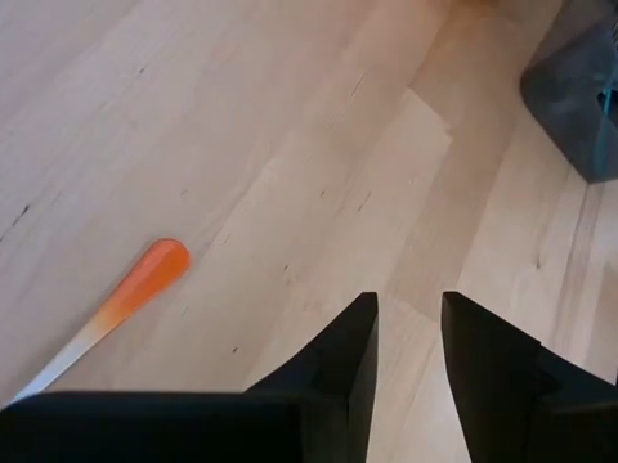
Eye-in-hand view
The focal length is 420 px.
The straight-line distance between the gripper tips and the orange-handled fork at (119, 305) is 13.2 cm.
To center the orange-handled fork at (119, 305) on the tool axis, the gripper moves 11.6 cm to the left and 3.2 cm down.
